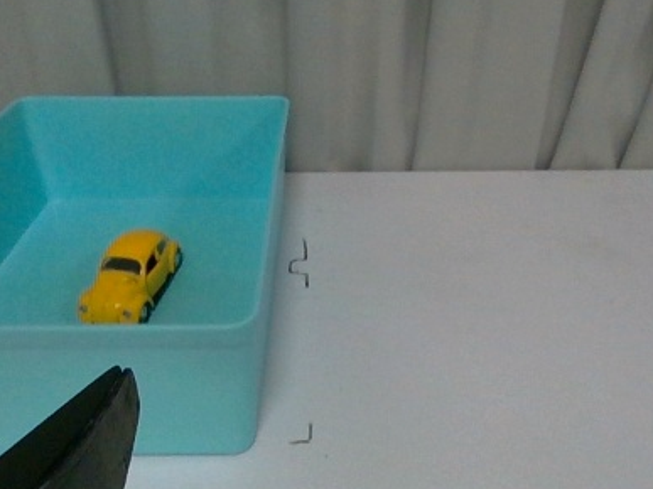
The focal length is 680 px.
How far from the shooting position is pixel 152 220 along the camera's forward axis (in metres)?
0.601

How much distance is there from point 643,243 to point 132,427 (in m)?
0.589

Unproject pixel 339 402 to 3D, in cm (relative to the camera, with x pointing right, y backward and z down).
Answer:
(0.9, -43.5, 10.1)

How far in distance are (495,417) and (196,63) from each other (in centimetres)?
38.1

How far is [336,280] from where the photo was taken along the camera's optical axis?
1.790 feet

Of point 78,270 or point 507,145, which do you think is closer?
point 78,270

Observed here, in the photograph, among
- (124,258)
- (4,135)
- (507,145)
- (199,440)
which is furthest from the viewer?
(507,145)

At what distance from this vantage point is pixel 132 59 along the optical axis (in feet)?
1.918

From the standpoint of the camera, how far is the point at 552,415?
427mm

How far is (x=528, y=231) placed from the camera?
615 millimetres

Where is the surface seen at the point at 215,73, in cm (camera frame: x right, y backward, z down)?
(-9.8, -59.1, -15.1)

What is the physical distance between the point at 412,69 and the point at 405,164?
0.305ft

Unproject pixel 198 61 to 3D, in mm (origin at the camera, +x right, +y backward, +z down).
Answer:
(-111, -585, -160)

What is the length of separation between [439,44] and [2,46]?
1.224 ft

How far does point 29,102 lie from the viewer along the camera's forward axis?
1.872 feet

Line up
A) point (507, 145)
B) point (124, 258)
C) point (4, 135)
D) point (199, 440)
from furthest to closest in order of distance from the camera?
point (507, 145) > point (4, 135) > point (124, 258) > point (199, 440)

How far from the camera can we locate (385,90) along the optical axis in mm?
599

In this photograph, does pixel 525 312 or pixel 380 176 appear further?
pixel 380 176

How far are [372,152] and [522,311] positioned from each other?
0.212 meters

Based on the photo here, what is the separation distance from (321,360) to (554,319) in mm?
181

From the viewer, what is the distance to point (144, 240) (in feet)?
1.602

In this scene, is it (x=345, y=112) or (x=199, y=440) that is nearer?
(x=199, y=440)

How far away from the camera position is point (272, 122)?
0.575m
